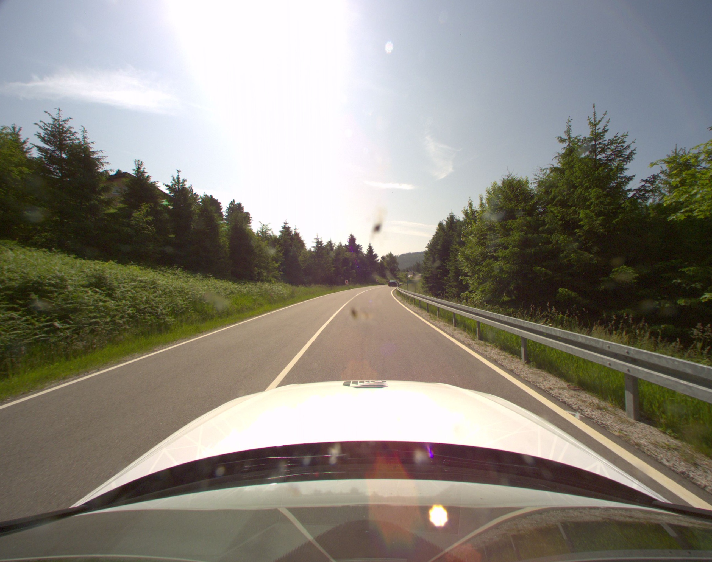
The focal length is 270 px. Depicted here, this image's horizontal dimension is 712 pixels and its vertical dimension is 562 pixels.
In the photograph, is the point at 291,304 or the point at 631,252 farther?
the point at 291,304

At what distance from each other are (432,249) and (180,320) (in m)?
35.2

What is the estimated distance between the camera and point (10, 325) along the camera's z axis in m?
5.83

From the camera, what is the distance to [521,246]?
1266cm

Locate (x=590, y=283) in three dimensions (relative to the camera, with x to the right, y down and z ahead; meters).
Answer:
(10.31, 0.16, 11.97)

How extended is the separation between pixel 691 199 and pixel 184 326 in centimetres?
1420

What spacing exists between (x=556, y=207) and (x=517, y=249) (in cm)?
331

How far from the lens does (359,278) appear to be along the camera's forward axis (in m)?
72.9

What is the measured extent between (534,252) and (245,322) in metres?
13.1

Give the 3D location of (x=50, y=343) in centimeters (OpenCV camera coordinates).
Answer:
(-740, 151, 636)

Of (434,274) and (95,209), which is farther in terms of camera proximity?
(434,274)

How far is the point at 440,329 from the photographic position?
8.05 metres

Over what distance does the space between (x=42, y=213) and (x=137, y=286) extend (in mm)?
9784

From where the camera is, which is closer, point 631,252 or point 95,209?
point 631,252

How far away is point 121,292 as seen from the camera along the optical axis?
360 inches

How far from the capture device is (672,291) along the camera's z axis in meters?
9.73

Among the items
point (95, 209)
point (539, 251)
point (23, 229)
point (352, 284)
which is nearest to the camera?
point (539, 251)

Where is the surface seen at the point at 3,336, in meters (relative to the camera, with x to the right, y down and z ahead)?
(-7.53, 1.18, 5.60)

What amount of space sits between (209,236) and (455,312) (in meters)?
19.4

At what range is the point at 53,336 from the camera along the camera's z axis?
6.61 m

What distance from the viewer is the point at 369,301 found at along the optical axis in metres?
18.9

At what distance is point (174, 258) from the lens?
61.8 feet

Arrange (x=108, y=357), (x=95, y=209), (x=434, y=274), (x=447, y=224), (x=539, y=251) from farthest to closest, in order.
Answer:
(x=447, y=224)
(x=434, y=274)
(x=95, y=209)
(x=539, y=251)
(x=108, y=357)
